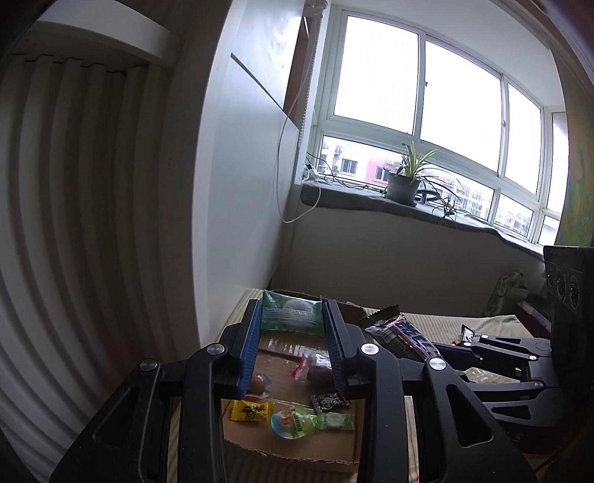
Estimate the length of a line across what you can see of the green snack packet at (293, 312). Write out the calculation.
Real size: about 2.0 cm
Edges: (291, 332), (295, 297)
Size in pixels = sqrt((295 - 291)^2 + (332 - 297)^2) = 35 px
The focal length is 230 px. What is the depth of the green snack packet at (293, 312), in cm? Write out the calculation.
Distance = focal length * real size / size in pixels = 230 * 2.0 / 35 = 13.1 cm
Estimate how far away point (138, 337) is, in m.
0.275
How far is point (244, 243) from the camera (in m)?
0.406
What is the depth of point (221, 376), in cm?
7.1
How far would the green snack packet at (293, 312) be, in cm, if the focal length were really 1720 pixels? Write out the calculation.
Distance = focal length * real size / size in pixels = 1720 * 2.0 / 35 = 98.3 cm
